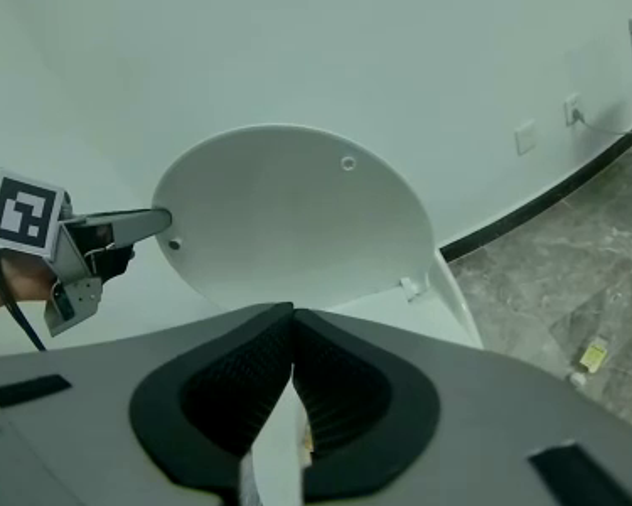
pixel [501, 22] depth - 41.1 cm
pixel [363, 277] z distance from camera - 40.3 cm
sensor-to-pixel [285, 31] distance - 45.5 cm
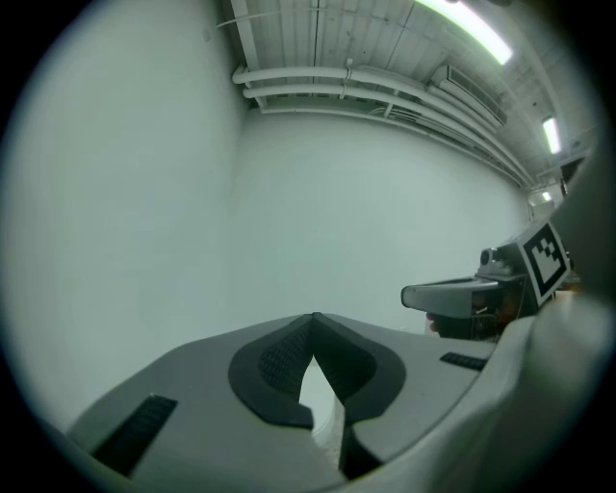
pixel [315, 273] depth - 107.2 cm
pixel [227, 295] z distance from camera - 104.6 cm
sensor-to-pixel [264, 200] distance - 112.7 cm
